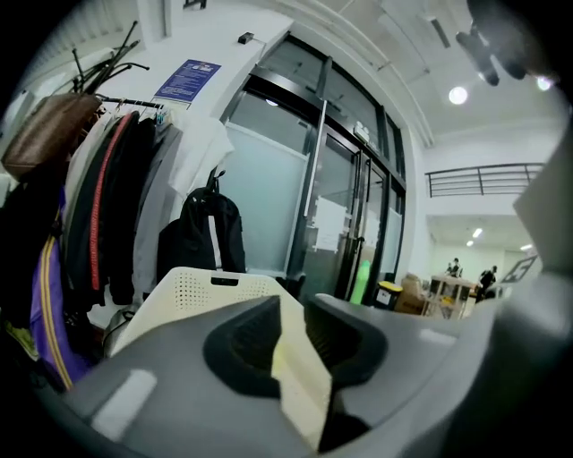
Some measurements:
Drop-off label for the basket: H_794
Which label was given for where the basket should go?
The basket should go to H_794.
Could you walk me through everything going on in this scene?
This is a wide, fisheye view of a bright indoor space with white walls, a high ceiling and dark-framed glass doors. Clothes hang on a rack at the left beside a black backpack, and a pale perforated basket sits near the front. Farther back on the right are tables, boxes and a railing on an upper level.
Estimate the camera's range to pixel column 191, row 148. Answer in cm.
47 cm
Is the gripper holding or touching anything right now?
Yes, a pale cream-coloured piece that seems to be part of the perforated basket is between its dark fingers.
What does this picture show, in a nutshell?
It shows a gripper's-eye view of a white-walled indoor room with a rack of clothes, a black backpack and tall glass doors.
